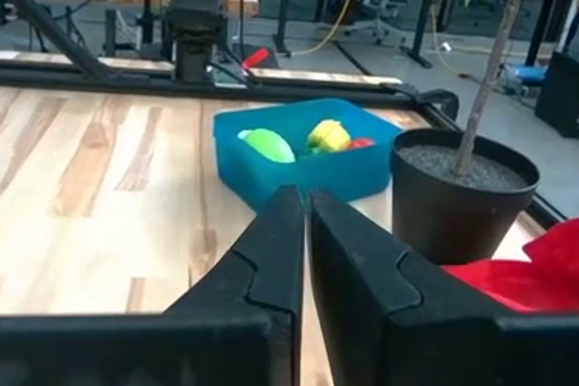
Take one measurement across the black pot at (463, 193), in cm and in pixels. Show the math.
Real span ≈ 10.2 cm
Edge pixels: (394, 196), (532, 196)
Apparent span = 532 - 394 = 138 px
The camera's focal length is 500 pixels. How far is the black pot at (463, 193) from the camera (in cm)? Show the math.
Distance = focal length · real span / apparent span = 500 · 10.2 / 138 = 37.0 cm
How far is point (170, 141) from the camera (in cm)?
60.6
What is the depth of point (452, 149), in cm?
46.4
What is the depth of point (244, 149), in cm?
46.6
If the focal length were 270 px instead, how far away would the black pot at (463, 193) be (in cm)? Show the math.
Distance = focal length · real span / apparent span = 270 · 10.2 / 138 = 20.0 cm
